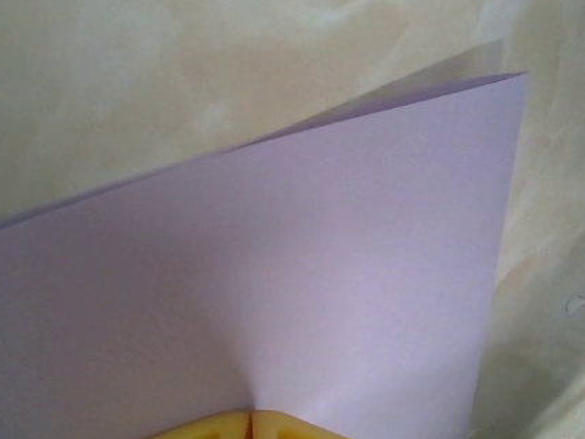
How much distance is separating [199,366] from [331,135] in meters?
0.04

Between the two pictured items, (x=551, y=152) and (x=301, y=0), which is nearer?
(x=301, y=0)

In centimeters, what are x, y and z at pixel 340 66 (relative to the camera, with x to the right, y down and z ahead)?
(0.7, -2.2, 8.0)

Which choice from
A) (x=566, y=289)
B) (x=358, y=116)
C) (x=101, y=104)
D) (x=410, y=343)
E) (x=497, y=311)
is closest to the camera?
(x=101, y=104)

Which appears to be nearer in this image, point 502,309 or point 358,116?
point 358,116

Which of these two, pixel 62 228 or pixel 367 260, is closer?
pixel 62 228

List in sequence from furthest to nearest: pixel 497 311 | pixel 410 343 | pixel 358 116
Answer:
pixel 497 311 → pixel 410 343 → pixel 358 116

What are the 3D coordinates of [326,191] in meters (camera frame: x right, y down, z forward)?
(0.005, -0.004, 0.086)

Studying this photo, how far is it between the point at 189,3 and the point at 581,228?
0.430ft

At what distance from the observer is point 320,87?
0.08 metres

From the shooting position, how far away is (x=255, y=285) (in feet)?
0.27

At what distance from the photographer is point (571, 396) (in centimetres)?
19.7

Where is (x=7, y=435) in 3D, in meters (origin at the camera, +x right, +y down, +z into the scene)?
(-0.036, 0.027, 0.064)

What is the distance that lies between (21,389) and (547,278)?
13.3cm

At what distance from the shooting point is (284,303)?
8.7 cm

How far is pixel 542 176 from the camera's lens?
0.427ft

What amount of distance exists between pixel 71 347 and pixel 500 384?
0.13 metres

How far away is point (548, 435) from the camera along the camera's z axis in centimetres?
19.6

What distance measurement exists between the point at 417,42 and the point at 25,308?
2.75 inches

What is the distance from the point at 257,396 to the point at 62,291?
0.135 feet

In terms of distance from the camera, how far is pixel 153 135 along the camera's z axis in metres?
0.07

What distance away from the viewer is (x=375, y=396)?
0.11 metres

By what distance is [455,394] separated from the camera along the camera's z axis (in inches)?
5.37
